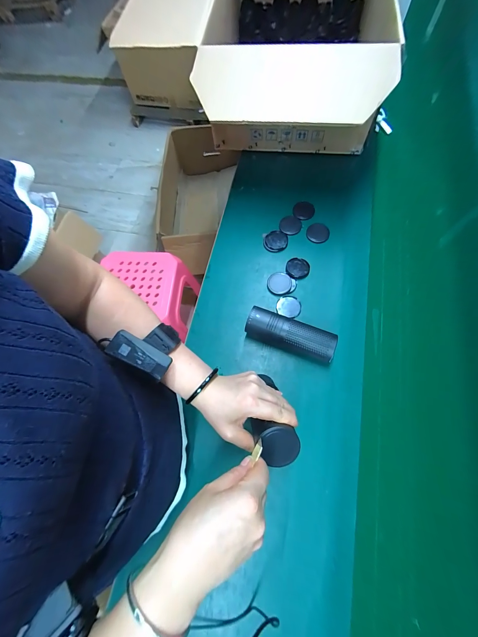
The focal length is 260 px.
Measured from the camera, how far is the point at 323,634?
1.206 feet

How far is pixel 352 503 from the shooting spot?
416mm

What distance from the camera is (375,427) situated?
100.6 cm

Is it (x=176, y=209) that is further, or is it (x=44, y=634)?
(x=176, y=209)

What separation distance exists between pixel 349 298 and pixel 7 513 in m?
0.555

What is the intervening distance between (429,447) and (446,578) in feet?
1.133

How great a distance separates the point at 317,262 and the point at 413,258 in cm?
127.5

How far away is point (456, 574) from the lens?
0.619 meters

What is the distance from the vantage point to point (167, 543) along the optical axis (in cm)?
21.2

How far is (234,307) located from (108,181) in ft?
5.790

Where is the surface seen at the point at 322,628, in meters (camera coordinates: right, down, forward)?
(0.121, 0.446, 0.371)

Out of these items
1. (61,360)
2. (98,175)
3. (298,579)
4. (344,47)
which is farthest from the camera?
(98,175)

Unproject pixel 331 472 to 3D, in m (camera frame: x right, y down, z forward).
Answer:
(0.159, 0.264, 0.442)

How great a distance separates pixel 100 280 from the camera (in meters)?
0.307

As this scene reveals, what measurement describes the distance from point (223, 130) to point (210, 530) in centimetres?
77.9

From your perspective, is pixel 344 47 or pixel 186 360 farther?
pixel 344 47

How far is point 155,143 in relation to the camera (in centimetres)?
180.7

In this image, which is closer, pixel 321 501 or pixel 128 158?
pixel 321 501

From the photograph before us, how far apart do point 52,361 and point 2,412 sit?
35 millimetres

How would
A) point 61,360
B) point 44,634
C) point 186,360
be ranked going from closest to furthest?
1. point 61,360
2. point 44,634
3. point 186,360

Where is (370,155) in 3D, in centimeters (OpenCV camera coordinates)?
(34.1, -42.2, 66.7)

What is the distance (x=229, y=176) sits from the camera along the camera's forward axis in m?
1.454

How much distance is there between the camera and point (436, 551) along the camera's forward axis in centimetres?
67.1
